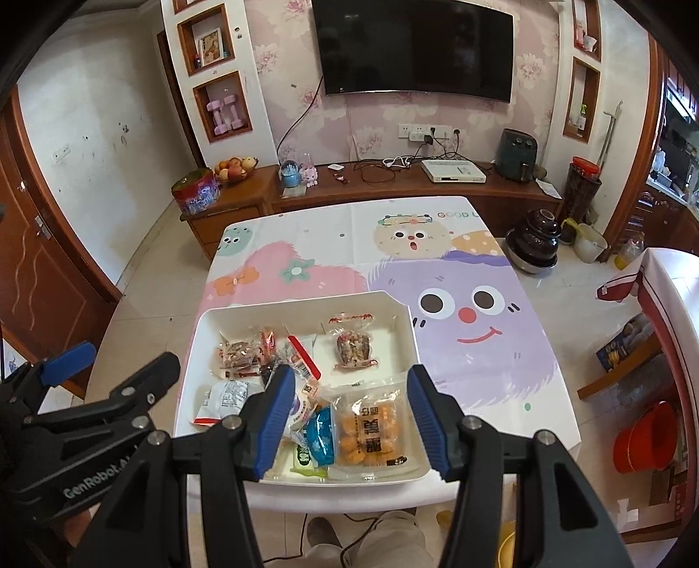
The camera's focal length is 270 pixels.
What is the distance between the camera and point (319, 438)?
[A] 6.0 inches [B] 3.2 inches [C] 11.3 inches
C
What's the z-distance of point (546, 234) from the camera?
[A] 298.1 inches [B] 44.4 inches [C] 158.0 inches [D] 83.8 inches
B
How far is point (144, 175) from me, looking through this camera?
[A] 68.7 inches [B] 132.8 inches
A
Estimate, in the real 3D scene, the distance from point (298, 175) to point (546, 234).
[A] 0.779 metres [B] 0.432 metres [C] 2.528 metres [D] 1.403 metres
D
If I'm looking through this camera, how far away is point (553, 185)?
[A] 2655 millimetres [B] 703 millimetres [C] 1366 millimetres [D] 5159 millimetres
C
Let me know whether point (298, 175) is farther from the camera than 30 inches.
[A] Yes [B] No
A
